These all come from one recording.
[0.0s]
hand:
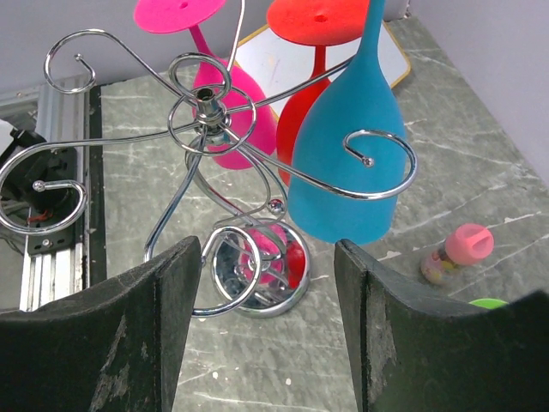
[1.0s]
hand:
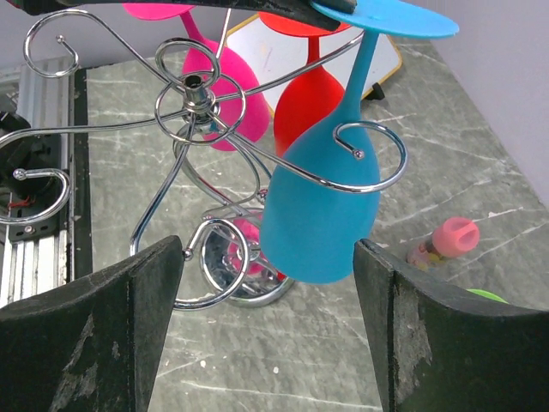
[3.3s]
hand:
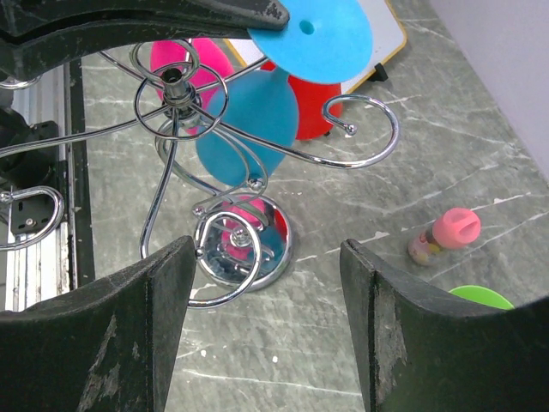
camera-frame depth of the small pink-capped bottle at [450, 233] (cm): 37
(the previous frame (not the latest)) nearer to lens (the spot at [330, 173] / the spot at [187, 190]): spot at [330, 173]
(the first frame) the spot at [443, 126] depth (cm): 60
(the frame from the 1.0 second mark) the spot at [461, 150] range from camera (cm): 58
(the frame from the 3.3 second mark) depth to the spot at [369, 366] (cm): 11
